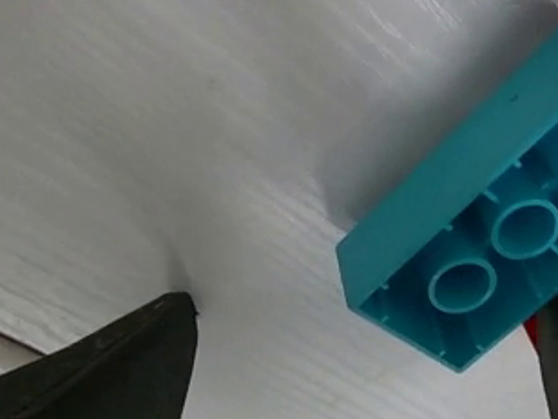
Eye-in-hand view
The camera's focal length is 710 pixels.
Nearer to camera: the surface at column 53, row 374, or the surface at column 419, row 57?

The surface at column 53, row 374

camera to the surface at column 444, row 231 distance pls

12.6 cm

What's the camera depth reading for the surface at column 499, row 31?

12.4 cm

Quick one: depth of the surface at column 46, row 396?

9.4 cm

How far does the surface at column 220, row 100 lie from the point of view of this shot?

12.9 cm

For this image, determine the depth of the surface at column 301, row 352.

16.5 cm

